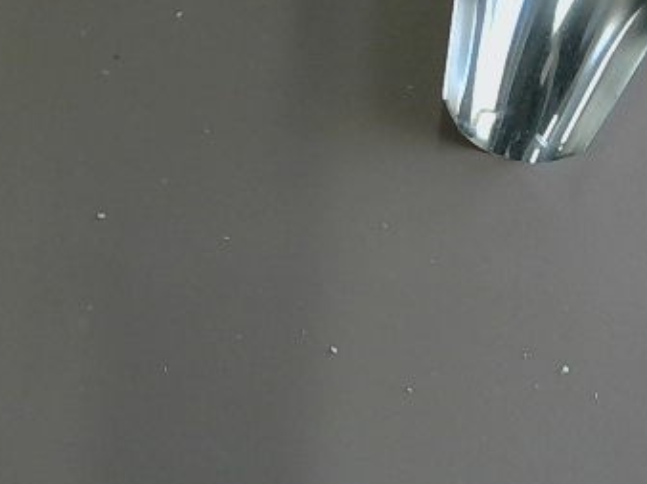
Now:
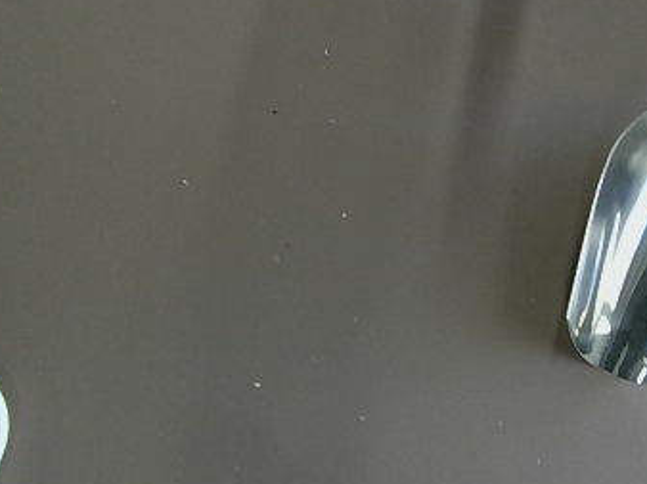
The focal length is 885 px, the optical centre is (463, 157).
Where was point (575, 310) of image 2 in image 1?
[452, 91]
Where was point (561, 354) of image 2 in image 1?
[448, 142]
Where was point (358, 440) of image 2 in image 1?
[227, 263]
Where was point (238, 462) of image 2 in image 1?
[92, 301]
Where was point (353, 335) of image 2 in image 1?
[206, 149]
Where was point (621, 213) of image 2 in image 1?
out of view
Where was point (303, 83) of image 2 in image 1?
out of view
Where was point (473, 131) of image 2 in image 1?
out of view
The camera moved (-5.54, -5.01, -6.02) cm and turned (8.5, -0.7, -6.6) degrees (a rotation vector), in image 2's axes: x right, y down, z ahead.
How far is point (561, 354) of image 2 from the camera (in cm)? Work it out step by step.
Same point in image 1: (448, 142)
Lens distortion: small
Corrected for the turn = (448, 142) rotated by (-8.5, 0.7, 6.6) degrees = (453, 273)
Disparity in x = 453 - 561 = -108 px
Pixels from centre = 453 - 463 = -10 px
Depth = (focal length * move right - pixels from centre * move ahead) / disparity = (885 * (-5.54) - (-10) * (-6.02)) / (-108) = (-4902.9 - 60.2) / (-108) = -4963.1 / (-108) = 46.0 cm
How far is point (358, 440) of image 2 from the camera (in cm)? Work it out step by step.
Same point in image 1: (227, 263)
Lens distortion: small
Corrected for the turn = (227, 263) rotated by (-8.5, 0.7, 6.6) degrees = (214, 370)
Disparity in x = 214 - 358 = -144 px
Pixels from centre = 214 - 463 = -249 px
Depth = (focal length * move right - pixels from centre * move ahead) / disparity = (885 * (-5.54) - (-249) * (-6.02)) / (-144) = (-4902.9 - 1498.98) / (-144) = -6401.88 / (-144) = 44.5 cm
